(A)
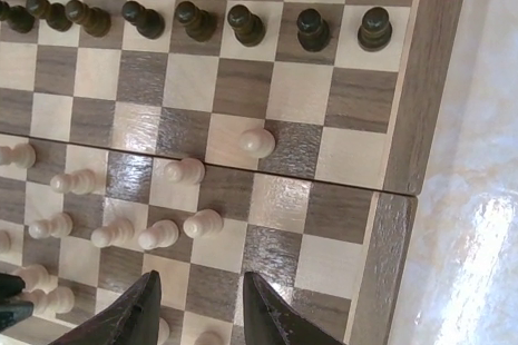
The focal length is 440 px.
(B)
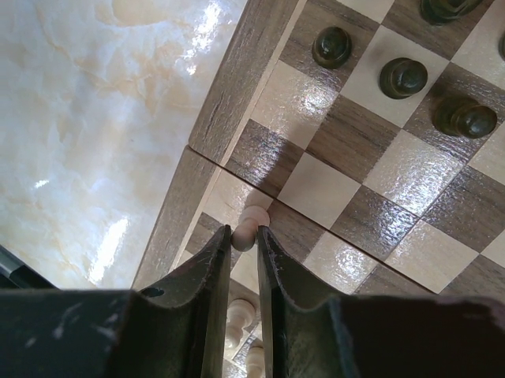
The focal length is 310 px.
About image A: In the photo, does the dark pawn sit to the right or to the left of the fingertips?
left
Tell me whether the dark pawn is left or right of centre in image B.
right
